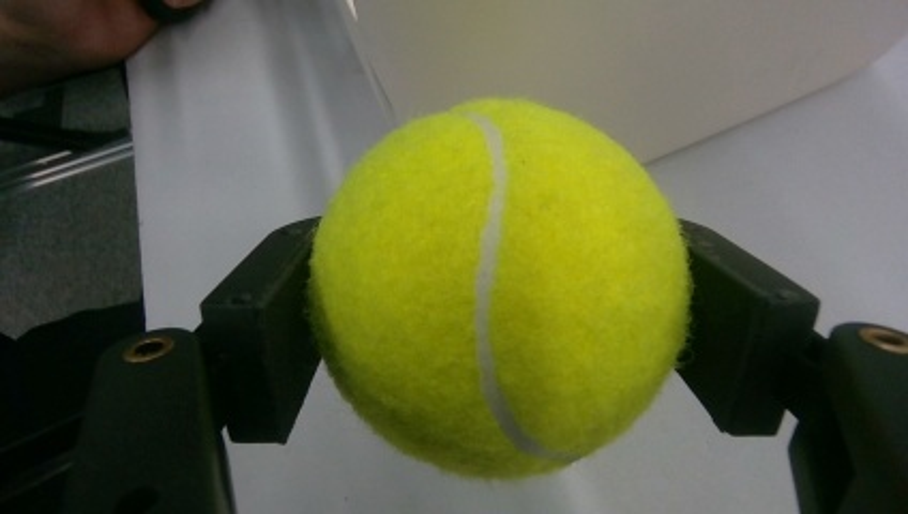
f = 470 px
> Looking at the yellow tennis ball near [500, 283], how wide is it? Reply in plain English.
The yellow tennis ball near [500, 283] is approximately 6.1 cm in width.
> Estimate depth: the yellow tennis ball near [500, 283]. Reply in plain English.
Looking through the camera, the yellow tennis ball near [500, 283] is about 6.5 cm away.
